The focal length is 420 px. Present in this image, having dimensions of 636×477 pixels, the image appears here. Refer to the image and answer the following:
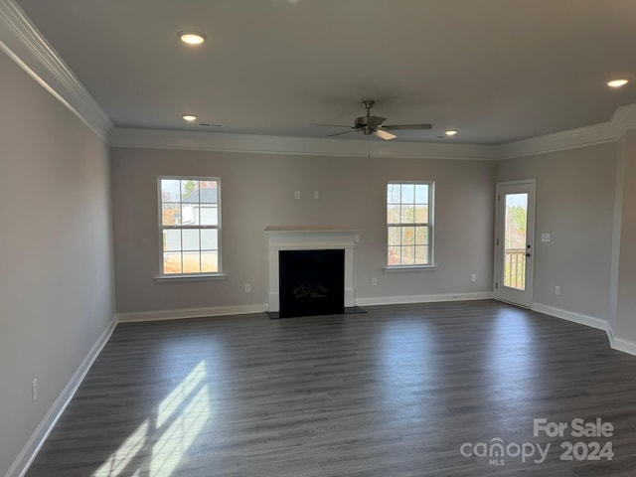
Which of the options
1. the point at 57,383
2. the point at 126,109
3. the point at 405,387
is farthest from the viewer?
the point at 126,109

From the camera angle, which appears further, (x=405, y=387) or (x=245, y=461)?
(x=405, y=387)

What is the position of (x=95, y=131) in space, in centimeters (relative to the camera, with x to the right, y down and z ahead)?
(-246, -119, 462)

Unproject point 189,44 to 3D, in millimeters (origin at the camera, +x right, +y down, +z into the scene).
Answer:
(-850, -1284, 2754)

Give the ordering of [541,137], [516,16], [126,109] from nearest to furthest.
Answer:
[516,16], [126,109], [541,137]

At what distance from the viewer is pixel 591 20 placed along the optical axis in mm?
2412

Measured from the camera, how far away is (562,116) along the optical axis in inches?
192

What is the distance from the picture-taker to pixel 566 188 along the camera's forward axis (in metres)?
5.86

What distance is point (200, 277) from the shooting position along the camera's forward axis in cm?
603

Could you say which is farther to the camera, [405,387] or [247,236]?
[247,236]

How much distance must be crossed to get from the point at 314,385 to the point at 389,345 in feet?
4.48

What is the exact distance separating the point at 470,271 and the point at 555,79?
14.0 feet

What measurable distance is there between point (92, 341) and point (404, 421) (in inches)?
126

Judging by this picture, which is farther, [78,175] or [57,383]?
[78,175]

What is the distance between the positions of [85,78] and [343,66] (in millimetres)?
2130

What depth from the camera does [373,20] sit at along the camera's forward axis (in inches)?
95.7

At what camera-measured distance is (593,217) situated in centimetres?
548

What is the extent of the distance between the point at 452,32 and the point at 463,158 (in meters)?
4.78

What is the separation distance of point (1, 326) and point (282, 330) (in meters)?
3.54

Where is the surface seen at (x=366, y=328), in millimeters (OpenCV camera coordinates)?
(634, 1183, 5480)

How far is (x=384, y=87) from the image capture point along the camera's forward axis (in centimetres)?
374

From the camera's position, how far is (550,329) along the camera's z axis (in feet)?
17.7

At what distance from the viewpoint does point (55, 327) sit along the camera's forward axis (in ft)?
10.0
